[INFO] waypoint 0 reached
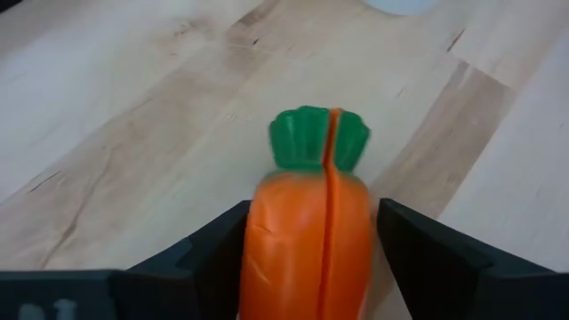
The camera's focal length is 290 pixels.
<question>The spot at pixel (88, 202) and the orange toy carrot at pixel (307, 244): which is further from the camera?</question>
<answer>spot at pixel (88, 202)</answer>
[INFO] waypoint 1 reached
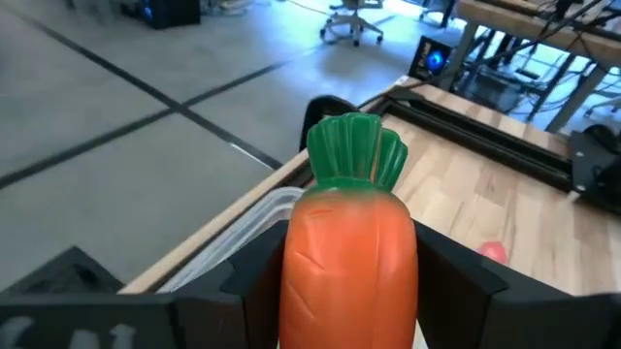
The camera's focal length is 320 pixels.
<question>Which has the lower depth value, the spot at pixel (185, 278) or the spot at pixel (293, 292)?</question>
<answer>spot at pixel (293, 292)</answer>
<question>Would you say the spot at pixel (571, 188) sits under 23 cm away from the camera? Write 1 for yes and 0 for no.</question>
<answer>0</answer>
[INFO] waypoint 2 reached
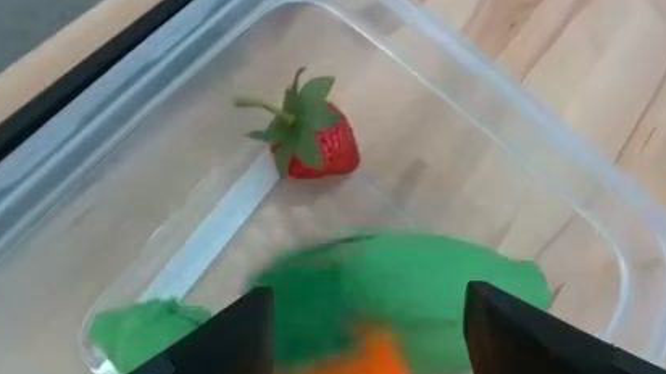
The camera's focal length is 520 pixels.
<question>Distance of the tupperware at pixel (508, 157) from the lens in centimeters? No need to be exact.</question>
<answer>25</answer>
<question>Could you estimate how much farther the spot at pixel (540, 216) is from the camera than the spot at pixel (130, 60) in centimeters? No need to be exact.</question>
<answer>10</answer>
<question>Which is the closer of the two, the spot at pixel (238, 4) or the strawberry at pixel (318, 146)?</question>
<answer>spot at pixel (238, 4)</answer>
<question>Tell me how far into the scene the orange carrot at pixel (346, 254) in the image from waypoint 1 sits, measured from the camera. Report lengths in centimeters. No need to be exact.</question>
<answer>8</answer>
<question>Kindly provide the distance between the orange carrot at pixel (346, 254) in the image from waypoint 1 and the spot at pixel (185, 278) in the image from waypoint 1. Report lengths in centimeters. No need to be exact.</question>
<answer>18</answer>
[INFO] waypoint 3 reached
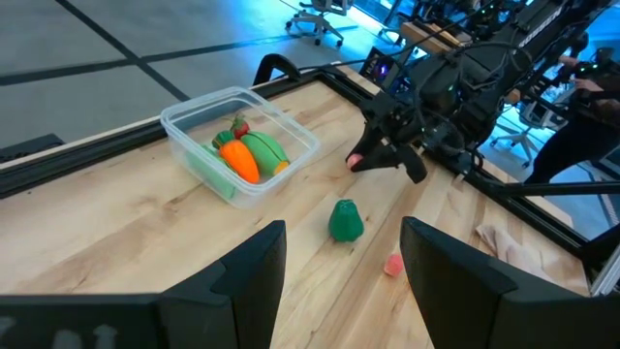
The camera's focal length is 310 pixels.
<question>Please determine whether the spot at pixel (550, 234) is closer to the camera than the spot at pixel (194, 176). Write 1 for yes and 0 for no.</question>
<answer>0</answer>
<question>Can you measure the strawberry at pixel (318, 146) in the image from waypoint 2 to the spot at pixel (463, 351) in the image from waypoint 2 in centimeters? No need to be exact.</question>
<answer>8</answer>
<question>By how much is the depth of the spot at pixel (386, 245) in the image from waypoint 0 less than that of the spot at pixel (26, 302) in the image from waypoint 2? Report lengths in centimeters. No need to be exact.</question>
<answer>7</answer>
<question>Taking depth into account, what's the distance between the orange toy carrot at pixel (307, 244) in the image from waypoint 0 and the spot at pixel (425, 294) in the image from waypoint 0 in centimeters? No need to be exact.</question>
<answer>3</answer>
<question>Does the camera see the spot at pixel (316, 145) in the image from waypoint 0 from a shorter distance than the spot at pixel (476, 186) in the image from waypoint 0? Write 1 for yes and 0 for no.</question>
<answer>1</answer>
